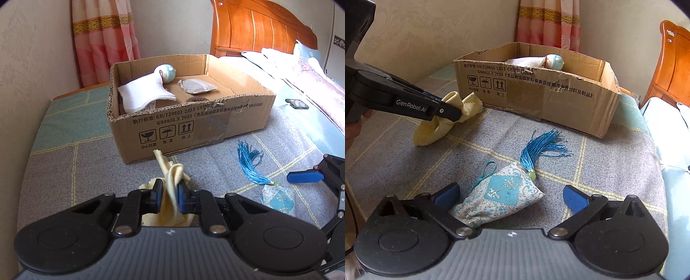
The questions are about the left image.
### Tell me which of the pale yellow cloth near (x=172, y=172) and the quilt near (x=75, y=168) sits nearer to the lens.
The pale yellow cloth.

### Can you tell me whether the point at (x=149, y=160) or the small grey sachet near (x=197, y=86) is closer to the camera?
The point at (x=149, y=160).

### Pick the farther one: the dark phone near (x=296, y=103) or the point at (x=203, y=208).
The dark phone near (x=296, y=103).

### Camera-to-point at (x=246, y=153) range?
0.221 metres.

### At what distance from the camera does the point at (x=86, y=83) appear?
0.684 metres.

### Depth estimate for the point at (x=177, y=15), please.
0.898 metres.

